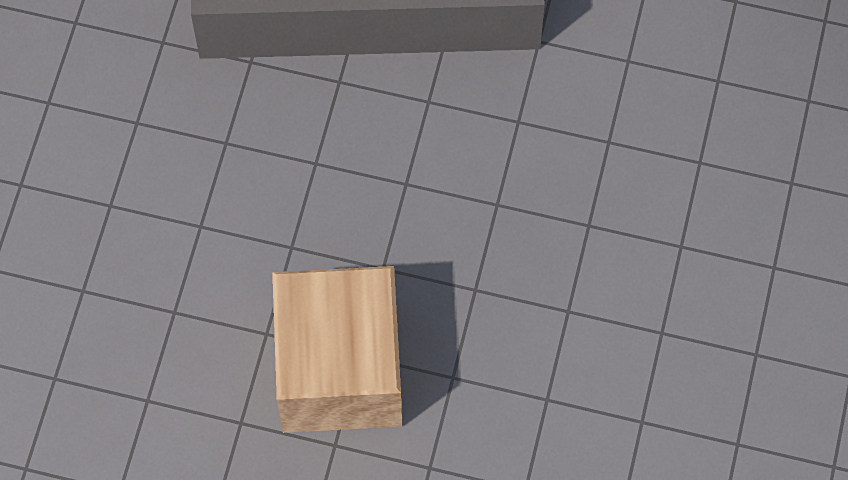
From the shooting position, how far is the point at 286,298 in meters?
0.645

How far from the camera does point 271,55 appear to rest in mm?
707

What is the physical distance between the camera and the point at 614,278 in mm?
681

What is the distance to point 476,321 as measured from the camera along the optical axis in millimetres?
676

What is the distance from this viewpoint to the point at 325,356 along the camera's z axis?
639 mm

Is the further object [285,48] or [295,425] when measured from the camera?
[285,48]

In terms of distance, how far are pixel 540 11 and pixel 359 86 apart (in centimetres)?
5.9

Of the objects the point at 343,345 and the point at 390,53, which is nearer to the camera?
the point at 343,345

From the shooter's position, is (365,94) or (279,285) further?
(365,94)

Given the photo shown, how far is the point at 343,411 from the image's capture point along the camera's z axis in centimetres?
64.8

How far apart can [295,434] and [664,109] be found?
0.145m

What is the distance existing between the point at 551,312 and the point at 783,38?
0.367 ft

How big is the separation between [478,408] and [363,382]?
45mm

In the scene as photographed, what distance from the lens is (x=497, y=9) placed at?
2.244ft

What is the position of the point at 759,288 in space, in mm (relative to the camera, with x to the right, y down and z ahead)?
(95, 14, 680)

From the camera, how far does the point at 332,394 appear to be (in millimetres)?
636

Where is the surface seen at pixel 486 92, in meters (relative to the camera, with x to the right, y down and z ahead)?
(0.018, -0.043, 0.703)
